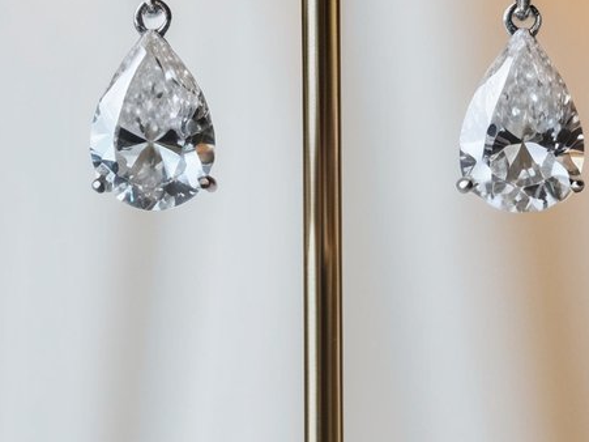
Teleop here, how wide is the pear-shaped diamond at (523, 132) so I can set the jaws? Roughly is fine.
0.01 meters

